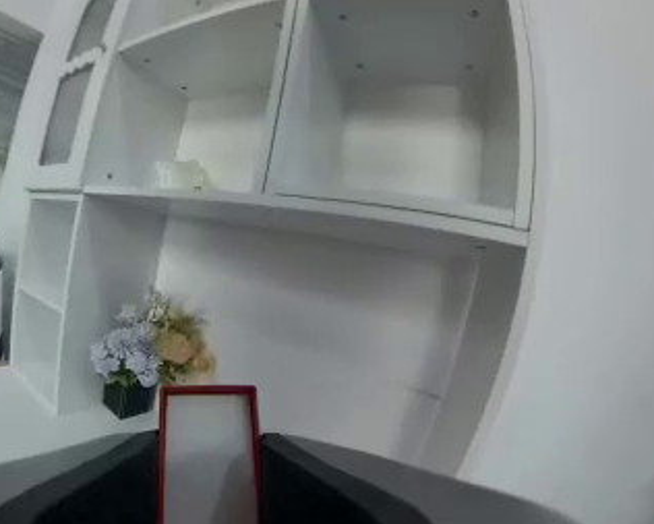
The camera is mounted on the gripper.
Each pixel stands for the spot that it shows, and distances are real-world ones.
[request] What distance is there between pixel <17, 36> and pixel <272, 195>?
[reply] roughly 92.7 inches
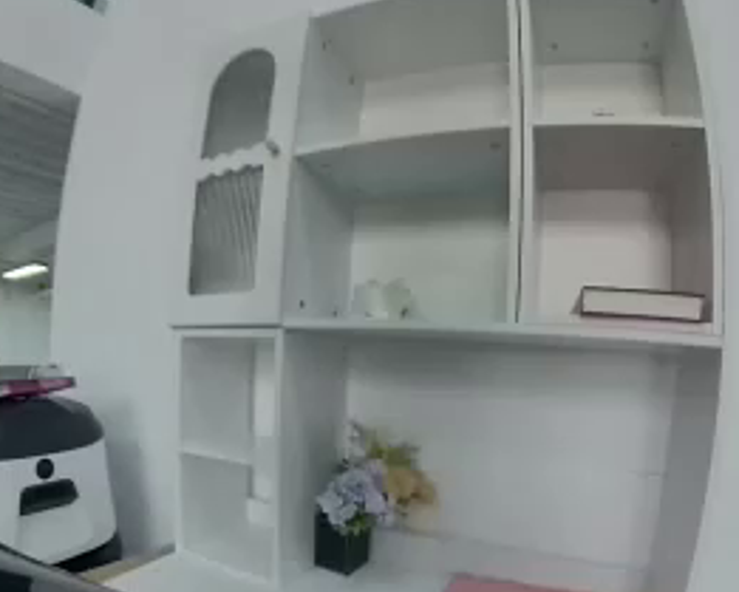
[request] What distance is there between pixel <729, 86> and pixel <729, 548>?
[reply] roughly 29.1 inches
